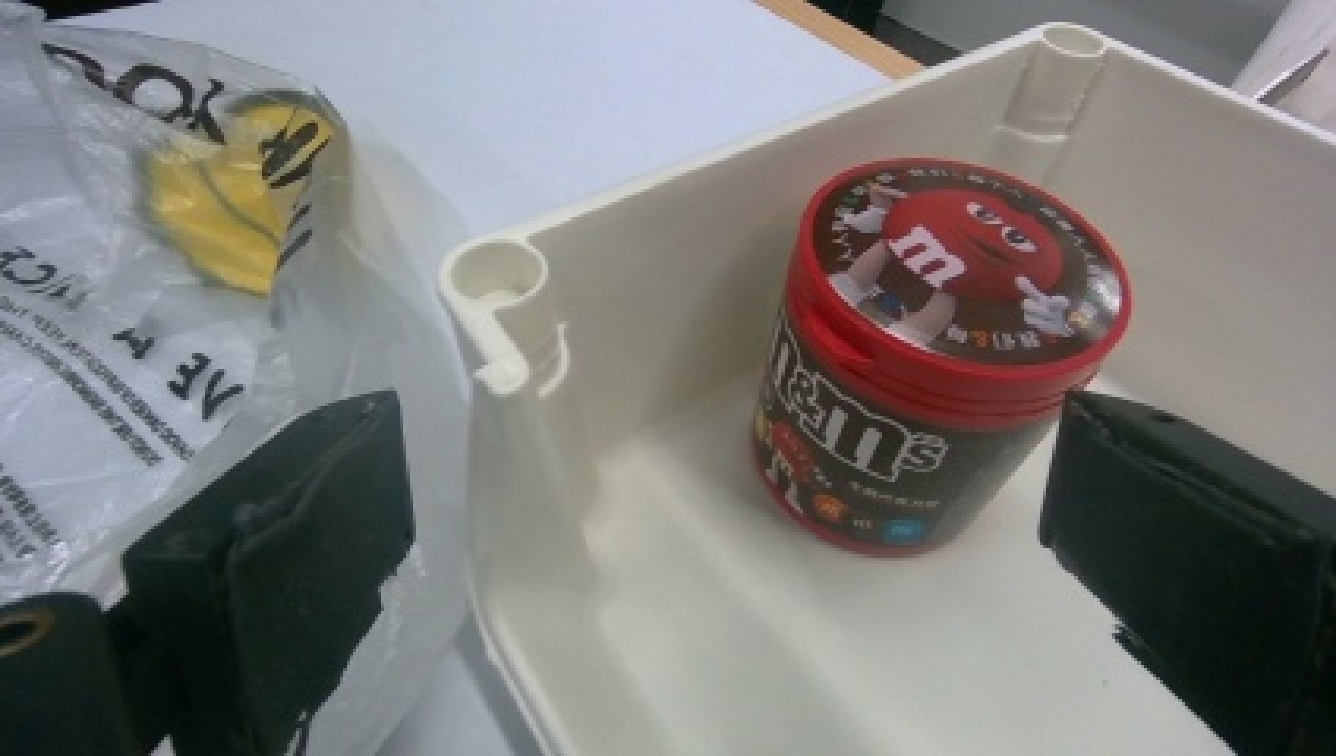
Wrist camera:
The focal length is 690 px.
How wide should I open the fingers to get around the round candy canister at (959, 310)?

Approximately 6.1 cm

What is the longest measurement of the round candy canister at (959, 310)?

Approximately 9.4 cm

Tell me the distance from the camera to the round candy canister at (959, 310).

Approximately 12.3 cm

